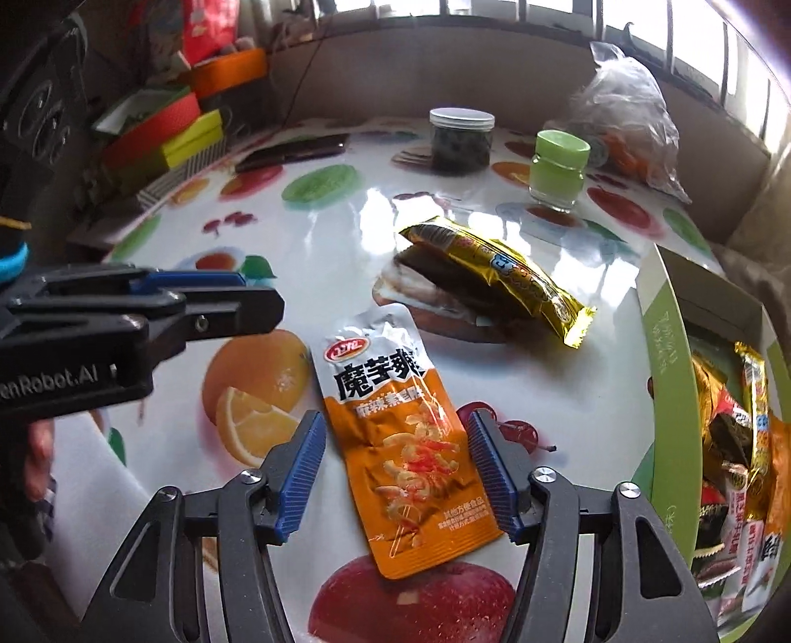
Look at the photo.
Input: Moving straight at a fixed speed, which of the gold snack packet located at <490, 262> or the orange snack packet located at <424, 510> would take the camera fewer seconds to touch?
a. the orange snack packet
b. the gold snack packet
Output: a
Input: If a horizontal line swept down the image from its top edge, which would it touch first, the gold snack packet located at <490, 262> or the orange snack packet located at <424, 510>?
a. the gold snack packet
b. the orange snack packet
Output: a
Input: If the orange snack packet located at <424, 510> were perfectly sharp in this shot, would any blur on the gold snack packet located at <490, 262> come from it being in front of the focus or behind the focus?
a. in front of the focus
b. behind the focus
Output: b
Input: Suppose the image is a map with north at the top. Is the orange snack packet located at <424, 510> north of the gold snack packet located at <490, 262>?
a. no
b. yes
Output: a
